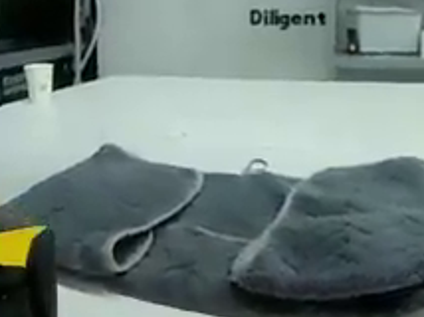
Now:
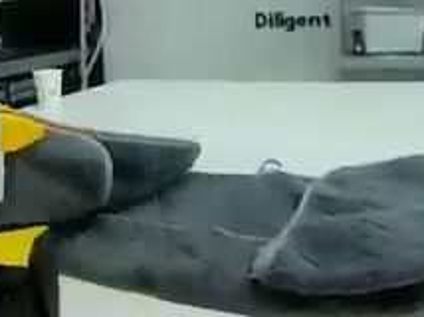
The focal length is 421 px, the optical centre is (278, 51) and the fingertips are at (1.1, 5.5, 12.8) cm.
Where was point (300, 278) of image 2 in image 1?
[279, 282]
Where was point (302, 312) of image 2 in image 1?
[282, 316]
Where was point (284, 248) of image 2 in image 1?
[264, 250]
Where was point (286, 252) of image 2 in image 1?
[266, 255]
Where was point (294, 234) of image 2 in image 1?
[275, 236]
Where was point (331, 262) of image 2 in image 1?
[312, 266]
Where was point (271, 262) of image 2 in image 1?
[251, 265]
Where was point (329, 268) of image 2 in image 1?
[309, 272]
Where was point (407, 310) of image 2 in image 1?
[388, 316]
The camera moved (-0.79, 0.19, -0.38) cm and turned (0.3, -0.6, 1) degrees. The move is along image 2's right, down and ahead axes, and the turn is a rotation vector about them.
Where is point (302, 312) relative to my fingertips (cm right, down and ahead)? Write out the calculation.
Same point in image 1: (282, 316)
Lens distortion: too large to triangulate
Depth by eye ≈ 23.5 cm
Right of the camera ≈ 1.5 cm
Down from the camera ≈ 16.9 cm
From the fingertips = (right, down, depth) − fingertips = (1.5, 16.9, 23.5) − (1.1, 5.5, 12.8) = (0.4, 11.4, 10.7) cm
Would the fingertips close on that exact spot? no
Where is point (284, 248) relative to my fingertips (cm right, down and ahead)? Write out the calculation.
Same point in image 1: (264, 250)
Lens distortion: too large to triangulate
Depth by eye ≈ 26.7 cm
Right of the camera ≈ 0.4 cm
Down from the camera ≈ 13.5 cm
From the fingertips = (right, down, depth) − fingertips = (0.4, 13.5, 26.7) − (1.1, 5.5, 12.8) = (-0.7, 8.0, 13.9) cm
Would the fingertips close on that exact spot? no
